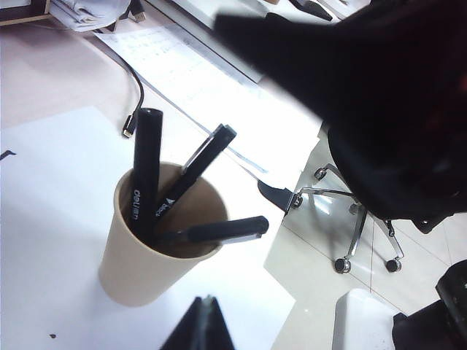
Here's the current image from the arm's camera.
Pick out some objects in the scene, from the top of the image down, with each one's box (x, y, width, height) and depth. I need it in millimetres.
- office chair: [215, 0, 252, 273], 115 mm
- white paper sheet: [96, 24, 224, 159], 512 mm
- black USB cable: [93, 29, 51, 110], 358 mm
- white paper sheet: [1, 107, 293, 243], 280 mm
- black marker pen: [130, 108, 33, 136], 198 mm
- black marker pen: [154, 124, 82, 98], 216 mm
- beige cup: [99, 163, 129, 143], 205 mm
- black marker pen: [152, 216, 117, 29], 189 mm

